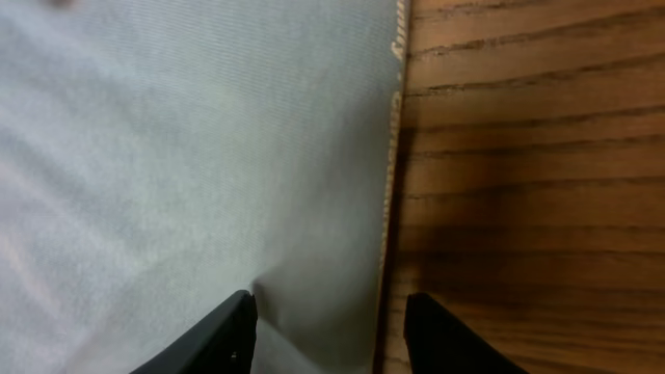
what depth is the surface at (583,110) at
Round it.

9 cm

Between the surface at (105,282) and the surface at (195,107), what's the distance? Round it.

7 cm

How far are the surface at (311,325) and the surface at (67,231) from each other? Round it.

10 cm

Find the depth of the surface at (79,308). Round it.

13 cm

Tell me if the surface at (311,325) is nearer to the camera than 22 cm.

yep

What's the range from the camera to the surface at (67,231)? Round it.

13 cm

Compute the depth of the surface at (105,282) in camera coordinates. Round it.

12 cm

